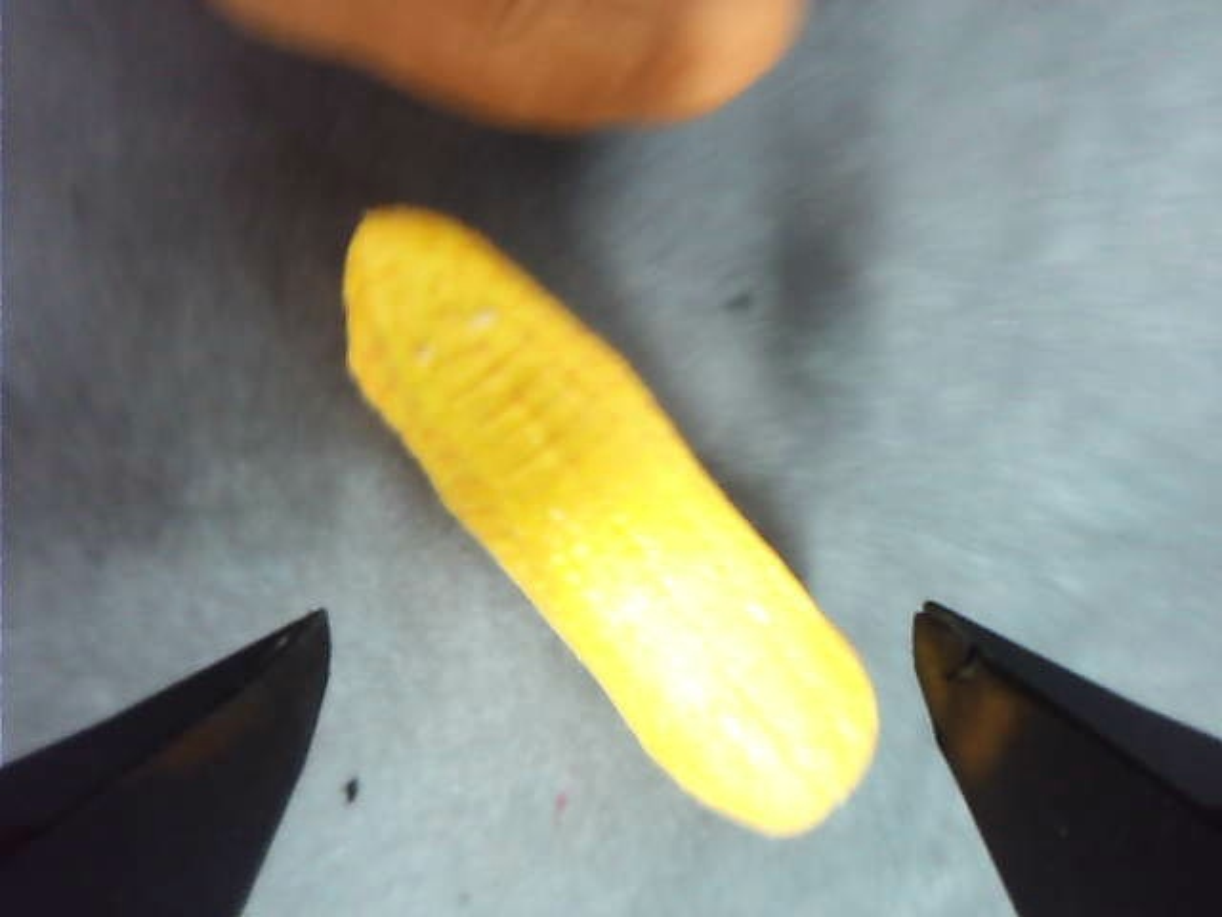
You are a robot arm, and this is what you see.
Whats the length of the yellow vegetable
In millimetres, please. Answer in JSON. -> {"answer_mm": 131}
Measure the width of the yellow vegetable from the image. In millimetres, please. Answer in JSON. -> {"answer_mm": 37}
What's the distance from my viewpoint to the yellow vegetable (millimetres)? Answer in JSON. -> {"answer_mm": 136}
